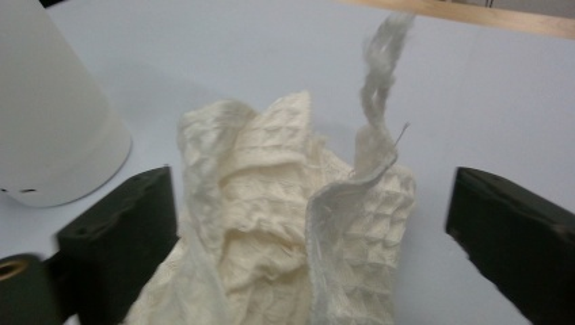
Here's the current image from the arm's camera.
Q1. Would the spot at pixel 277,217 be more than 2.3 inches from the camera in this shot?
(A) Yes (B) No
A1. (A) Yes

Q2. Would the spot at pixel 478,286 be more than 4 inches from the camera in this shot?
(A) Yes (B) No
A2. (A) Yes

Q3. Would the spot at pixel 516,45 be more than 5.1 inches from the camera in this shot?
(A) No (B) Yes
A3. (B) Yes

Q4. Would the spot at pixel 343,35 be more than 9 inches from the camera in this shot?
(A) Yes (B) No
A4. (A) Yes

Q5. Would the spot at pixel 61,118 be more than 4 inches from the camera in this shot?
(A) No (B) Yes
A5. (B) Yes

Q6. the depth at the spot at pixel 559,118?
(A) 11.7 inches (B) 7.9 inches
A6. (B) 7.9 inches

